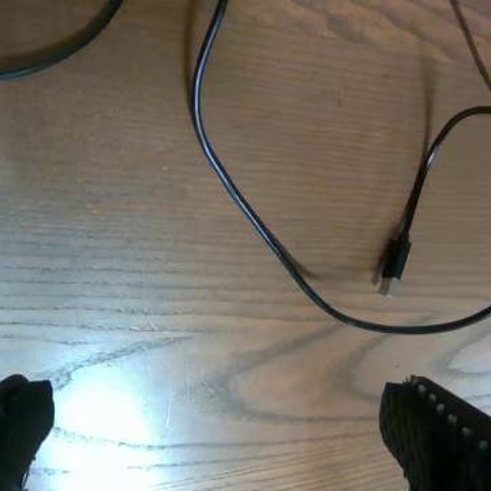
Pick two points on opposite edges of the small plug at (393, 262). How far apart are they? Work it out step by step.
True size: about 4.6 cm
Endpoints: (383, 295), (404, 233)
Size in pixels = sqrt((404 - 383)^2 + (295 - 233)^2) = 65 px
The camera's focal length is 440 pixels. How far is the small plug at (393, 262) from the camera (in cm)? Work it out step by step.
Distance = focal length * true size / size in pixels = 440 * 4.6 / 65 = 31.1 cm
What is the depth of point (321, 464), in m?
0.33
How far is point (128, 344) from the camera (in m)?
0.26
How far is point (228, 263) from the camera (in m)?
0.27
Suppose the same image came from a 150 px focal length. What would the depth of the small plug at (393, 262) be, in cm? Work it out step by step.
Distance = focal length * true size / size in pixels = 150 * 4.6 / 65 = 10.6 cm
